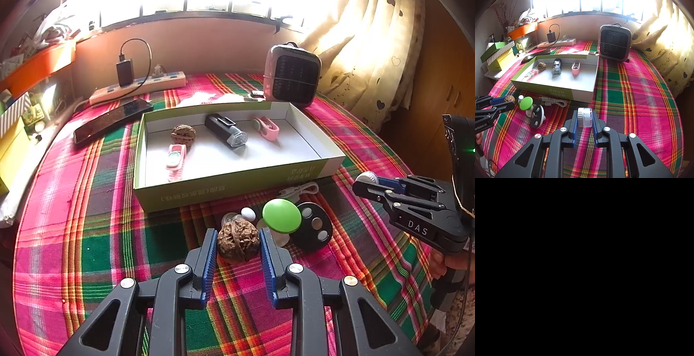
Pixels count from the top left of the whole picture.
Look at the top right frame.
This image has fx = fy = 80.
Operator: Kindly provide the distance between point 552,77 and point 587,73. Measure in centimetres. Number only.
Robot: 10.2
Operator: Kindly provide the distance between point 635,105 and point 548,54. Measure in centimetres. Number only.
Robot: 39.4
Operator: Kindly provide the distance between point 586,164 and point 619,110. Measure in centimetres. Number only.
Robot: 11.7
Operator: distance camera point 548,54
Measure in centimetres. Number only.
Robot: 34.6
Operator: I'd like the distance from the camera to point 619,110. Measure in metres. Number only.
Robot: 0.156
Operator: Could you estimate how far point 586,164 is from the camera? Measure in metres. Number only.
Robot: 0.094
